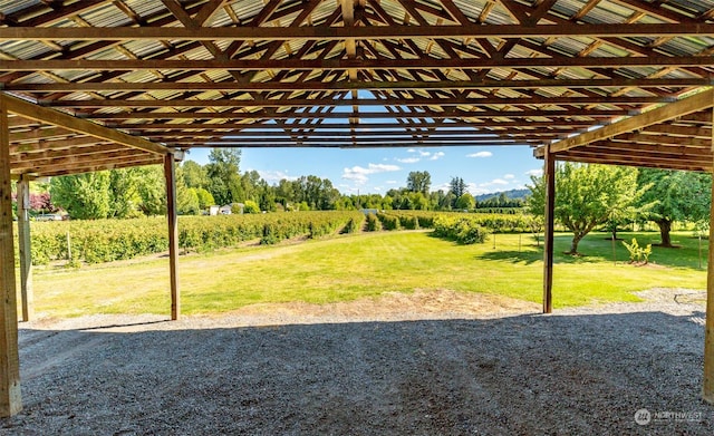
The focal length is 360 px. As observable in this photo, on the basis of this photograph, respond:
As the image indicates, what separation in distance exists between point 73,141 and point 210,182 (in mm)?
44314

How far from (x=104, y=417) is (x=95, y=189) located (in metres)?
22.6

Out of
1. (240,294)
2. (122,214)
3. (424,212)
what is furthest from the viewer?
(424,212)

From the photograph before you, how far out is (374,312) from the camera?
711 cm

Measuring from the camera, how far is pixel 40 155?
252 inches

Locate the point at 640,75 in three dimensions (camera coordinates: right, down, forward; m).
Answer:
(3.01, -1.51, 3.81)

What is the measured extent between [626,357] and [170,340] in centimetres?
648

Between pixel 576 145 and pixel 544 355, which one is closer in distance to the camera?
pixel 544 355

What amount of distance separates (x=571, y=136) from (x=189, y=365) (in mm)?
6857

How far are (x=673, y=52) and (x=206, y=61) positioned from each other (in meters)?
4.16

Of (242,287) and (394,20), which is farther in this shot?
(242,287)

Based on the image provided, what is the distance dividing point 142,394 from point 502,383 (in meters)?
3.95

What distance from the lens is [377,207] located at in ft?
149

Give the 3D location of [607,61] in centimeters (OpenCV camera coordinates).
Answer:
(213, -133, 306)

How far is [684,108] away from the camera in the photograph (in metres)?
3.91

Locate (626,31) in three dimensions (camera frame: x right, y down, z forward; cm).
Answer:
(185, -128, 247)

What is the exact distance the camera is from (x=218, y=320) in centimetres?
671

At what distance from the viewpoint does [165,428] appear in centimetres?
325

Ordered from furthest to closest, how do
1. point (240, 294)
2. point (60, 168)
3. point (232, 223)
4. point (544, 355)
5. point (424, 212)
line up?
point (424, 212) → point (232, 223) → point (240, 294) → point (60, 168) → point (544, 355)

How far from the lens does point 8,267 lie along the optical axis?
3.46m

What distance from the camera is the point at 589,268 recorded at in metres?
12.2

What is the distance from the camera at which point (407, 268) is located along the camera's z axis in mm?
12672

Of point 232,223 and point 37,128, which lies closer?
point 37,128
